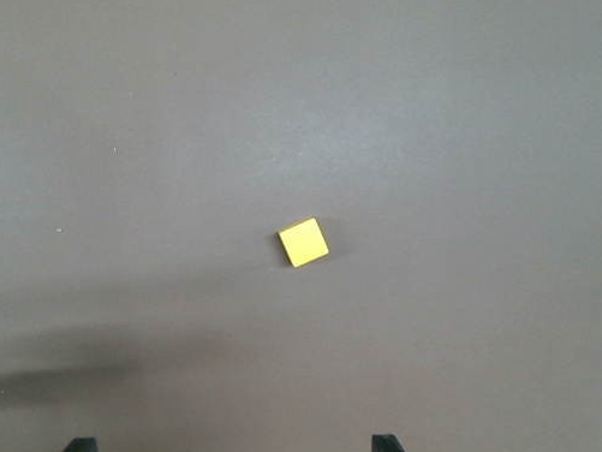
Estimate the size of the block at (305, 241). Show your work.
Real size ≈ 5.4 cm
Edge pixels: (284, 251), (322, 234)
Size in pixels = √((322 - 284)² + (251 - 234)²) = 42 px
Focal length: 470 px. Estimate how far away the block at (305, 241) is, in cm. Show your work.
Distance = focal length · real size / size in pixels = 470 · 5.4 / 42 = 60.4 cm
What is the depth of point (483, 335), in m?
0.68
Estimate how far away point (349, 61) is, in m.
0.62
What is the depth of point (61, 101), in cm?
62.1
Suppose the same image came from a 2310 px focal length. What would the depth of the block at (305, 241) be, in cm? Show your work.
Distance = focal length · real size / size in pixels = 2310 · 5.4 / 42 = 297.0 cm
